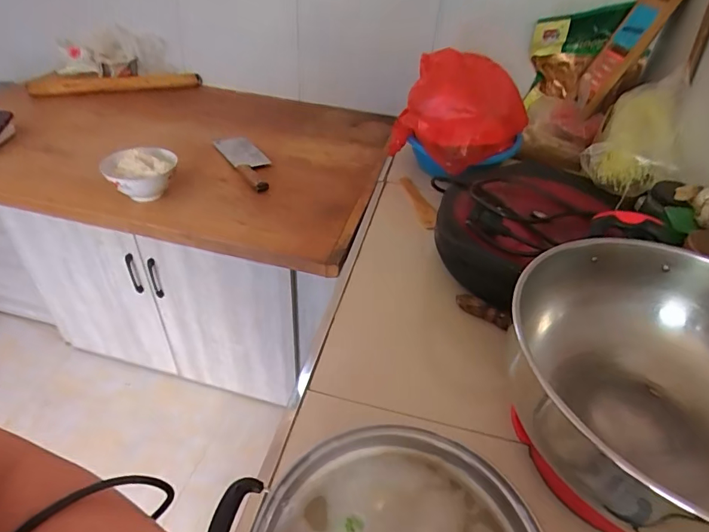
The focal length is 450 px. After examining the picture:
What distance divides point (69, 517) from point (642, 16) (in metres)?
1.217

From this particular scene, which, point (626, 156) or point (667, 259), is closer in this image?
point (667, 259)

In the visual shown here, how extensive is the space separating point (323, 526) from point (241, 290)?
734 mm

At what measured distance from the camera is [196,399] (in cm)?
146.7

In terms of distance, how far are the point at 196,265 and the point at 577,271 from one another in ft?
2.785

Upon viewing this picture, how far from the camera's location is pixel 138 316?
1322 mm

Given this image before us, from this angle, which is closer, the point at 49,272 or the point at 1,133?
the point at 1,133

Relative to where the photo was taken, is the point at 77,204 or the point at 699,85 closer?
the point at 699,85

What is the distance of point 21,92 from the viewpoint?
143.2 cm

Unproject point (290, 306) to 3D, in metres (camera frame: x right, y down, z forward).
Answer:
(-0.156, 0.098, 1.093)

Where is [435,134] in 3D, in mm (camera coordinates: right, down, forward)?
(167, -271, 931)

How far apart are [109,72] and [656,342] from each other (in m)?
1.747

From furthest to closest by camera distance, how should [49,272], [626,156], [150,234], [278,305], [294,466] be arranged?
[49,272], [278,305], [150,234], [626,156], [294,466]

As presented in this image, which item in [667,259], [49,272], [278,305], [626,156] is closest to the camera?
[667,259]

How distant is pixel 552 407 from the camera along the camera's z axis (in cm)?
46.4

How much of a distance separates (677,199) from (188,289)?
1070 millimetres

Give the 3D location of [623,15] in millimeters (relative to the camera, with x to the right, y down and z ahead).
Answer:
(572, -532, 959)

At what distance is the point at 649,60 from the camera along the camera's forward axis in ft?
3.309

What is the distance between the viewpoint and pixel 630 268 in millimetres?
565

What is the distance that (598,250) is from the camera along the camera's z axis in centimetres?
55.6

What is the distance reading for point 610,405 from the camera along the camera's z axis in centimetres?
53.4

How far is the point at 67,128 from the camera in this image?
1264 mm

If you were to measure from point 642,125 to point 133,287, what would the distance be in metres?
1.244
